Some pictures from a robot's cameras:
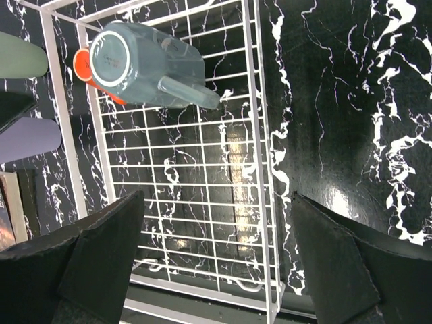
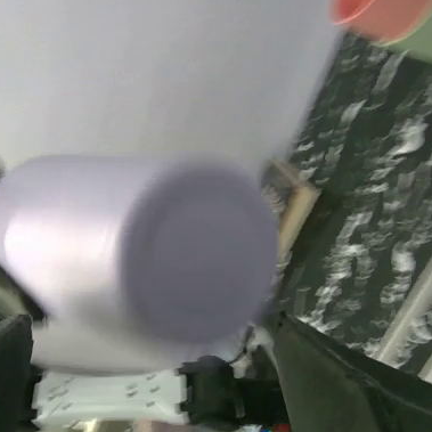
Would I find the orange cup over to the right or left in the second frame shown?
right
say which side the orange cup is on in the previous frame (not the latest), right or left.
left
